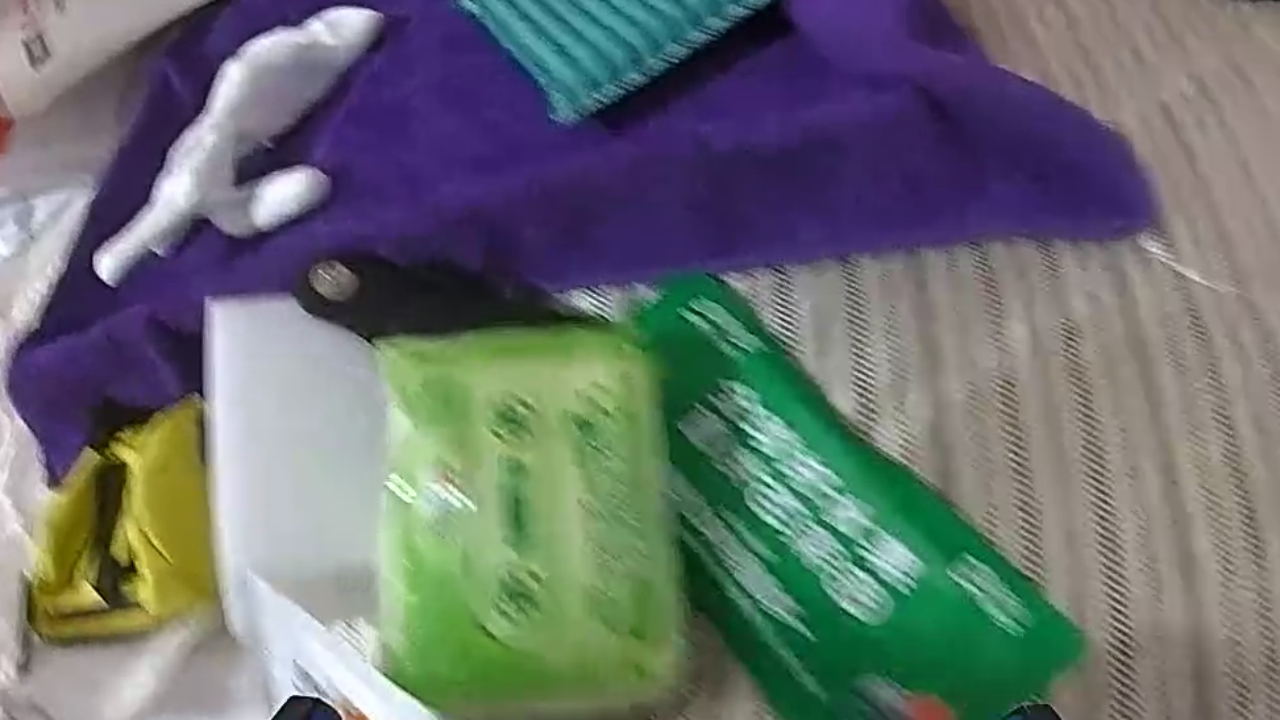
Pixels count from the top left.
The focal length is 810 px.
What width must the gripper clear to close on the light green wipes pack near <532, 520> (mm)? A rough figure will do. 55
What distance separates the light green wipes pack near <532, 520> from the camera (mm)? A rough figure will do. 141
Find the distance between the dark green pack near <850, 545> and the camera. Report lengths in mm. A rough figure will do. 155
Roughly how far is the dark green pack near <850, 545> from the light green wipes pack near <532, 520> in the actual scene (mm)? A rough figure will do. 61
